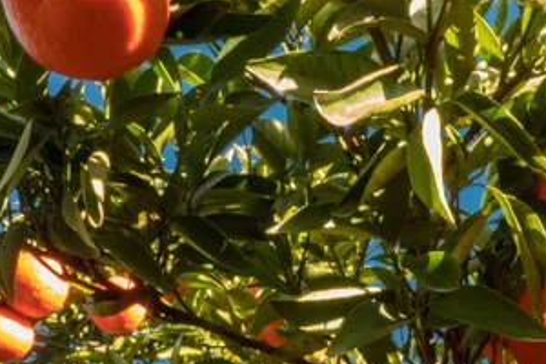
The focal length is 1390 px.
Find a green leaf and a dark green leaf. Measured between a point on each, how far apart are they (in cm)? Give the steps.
Green leaf: at (312, 71), depth: about 63.6 cm
Dark green leaf: at (490, 313), depth: about 65.4 cm
Gap in the image plane: about 13.9 cm
Depth gap = 65.4 - 63.6 = 1.8 cm
Distance = sqrt(gap in the image plane^2 + depth gap^2) = sqrt(13.9^2 + 1.8^2) = 14.0 cm
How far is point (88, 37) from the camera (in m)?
0.659
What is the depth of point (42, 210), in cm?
73.3
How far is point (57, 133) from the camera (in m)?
0.717
